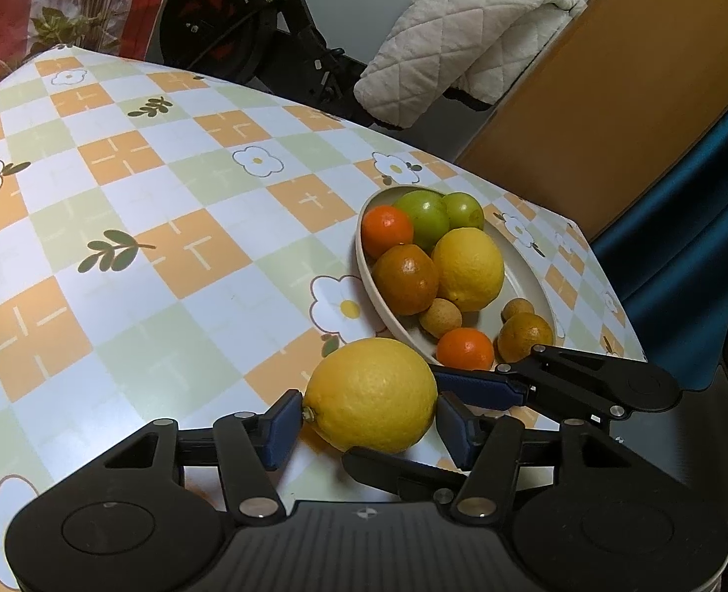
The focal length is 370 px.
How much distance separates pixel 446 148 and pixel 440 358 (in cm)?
112.3

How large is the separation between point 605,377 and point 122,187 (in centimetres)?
30.8

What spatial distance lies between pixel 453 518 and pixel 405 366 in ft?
0.303

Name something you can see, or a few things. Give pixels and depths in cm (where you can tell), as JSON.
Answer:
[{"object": "white quilted jacket", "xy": [451, 49], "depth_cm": 60.7}, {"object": "blue curtain", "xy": [698, 223]}, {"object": "large yellow lemon", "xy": [371, 397], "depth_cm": 13.9}, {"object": "cream plate", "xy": [525, 283], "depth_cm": 33.3}, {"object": "checked flowered tablecloth", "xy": [153, 273], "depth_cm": 18.6}]

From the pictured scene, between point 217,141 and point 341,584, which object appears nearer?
point 341,584

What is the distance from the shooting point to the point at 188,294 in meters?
0.190

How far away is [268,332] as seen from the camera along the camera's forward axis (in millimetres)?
202

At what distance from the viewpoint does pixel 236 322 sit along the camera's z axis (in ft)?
0.642

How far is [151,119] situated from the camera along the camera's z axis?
0.835 feet

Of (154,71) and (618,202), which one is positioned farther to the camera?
(618,202)

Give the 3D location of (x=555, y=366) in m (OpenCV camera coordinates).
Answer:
(0.099, 0.036, 0.171)

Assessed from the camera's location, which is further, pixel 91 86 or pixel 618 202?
pixel 618 202

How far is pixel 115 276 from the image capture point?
0.566 ft

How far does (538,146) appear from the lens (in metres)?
0.584

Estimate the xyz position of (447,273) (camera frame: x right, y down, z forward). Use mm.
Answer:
(55, -15, 242)

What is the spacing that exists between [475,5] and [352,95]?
450 mm

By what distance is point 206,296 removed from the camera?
195 millimetres

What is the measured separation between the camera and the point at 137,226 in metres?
0.196
